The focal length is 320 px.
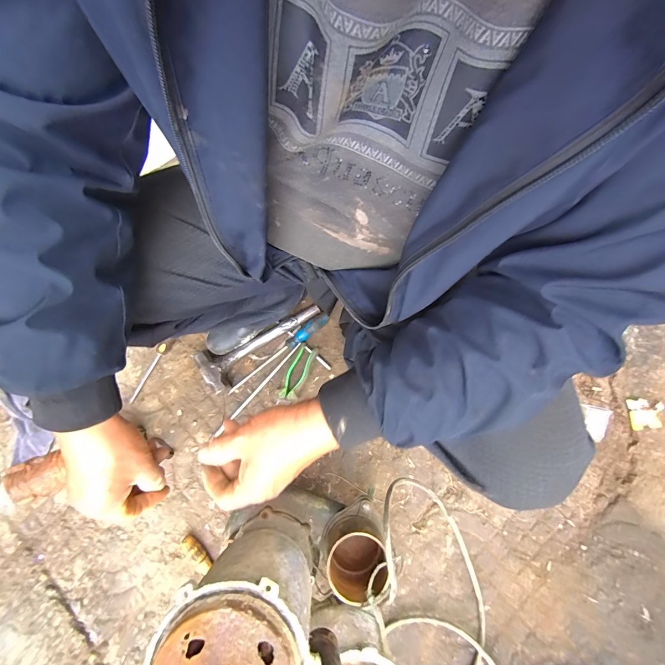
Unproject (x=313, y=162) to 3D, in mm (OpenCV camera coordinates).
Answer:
(-15, -137, 258)

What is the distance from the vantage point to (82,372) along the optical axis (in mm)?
272

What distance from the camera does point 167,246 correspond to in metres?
0.38

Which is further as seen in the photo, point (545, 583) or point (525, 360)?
point (545, 583)

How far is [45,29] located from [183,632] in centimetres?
48.3

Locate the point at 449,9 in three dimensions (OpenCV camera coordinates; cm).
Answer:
(5.8, -16.1, 16.0)

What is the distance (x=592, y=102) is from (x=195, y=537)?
84.9 cm

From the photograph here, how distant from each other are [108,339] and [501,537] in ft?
2.63

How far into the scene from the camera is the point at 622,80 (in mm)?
132

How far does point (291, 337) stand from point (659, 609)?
0.94 meters

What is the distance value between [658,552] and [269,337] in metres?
0.94

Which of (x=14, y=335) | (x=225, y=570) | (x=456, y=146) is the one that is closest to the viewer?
(x=456, y=146)

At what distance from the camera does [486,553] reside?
67.0cm

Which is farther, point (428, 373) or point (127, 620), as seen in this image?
point (127, 620)

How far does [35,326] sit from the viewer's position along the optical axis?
0.25 metres

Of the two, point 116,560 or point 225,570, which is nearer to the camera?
point 225,570

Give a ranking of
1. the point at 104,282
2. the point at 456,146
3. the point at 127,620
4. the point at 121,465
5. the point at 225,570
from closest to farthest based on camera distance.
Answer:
the point at 456,146, the point at 104,282, the point at 121,465, the point at 225,570, the point at 127,620

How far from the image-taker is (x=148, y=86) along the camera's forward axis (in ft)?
0.65

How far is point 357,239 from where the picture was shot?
0.992 ft

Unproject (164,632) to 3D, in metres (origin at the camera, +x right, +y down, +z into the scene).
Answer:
(-0.173, 0.308, 0.331)

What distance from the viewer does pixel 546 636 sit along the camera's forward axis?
25.20 inches

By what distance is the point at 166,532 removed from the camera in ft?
2.20

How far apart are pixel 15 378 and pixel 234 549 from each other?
1.110 feet
